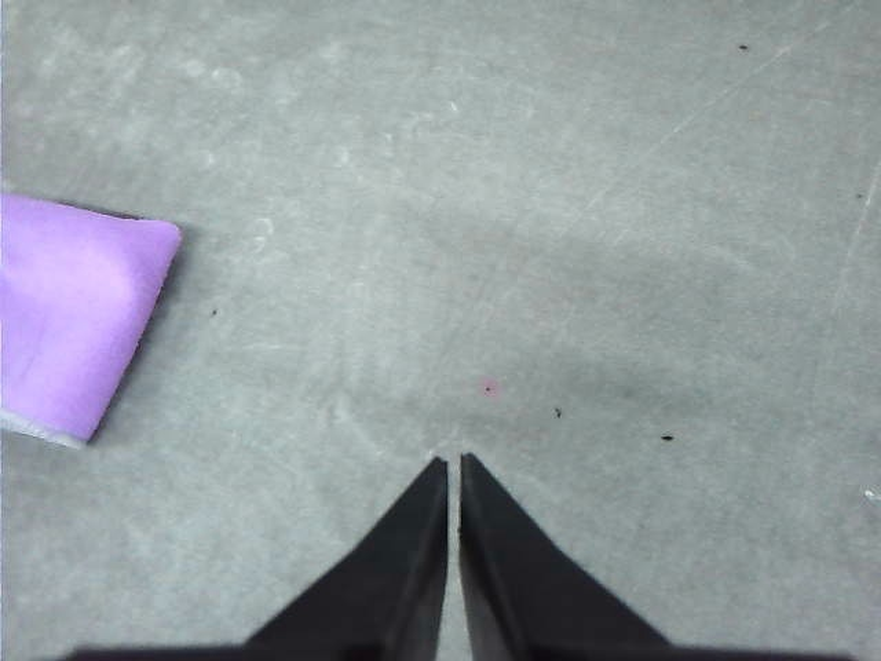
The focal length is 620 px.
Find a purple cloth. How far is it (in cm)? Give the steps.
Position in the image: (84, 271)
Opposite edges: (53, 429), (91, 212)
Span in the image = √((91 - 53)² + (429 - 212)²) = 220 px
True span ≈ 11.2 cm
Depth = focal length · true span / span in the image = 620 · 11.2 / 220 = 31.6 cm
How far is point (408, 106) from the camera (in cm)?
38.3
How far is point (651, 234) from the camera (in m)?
0.341
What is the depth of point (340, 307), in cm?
34.1
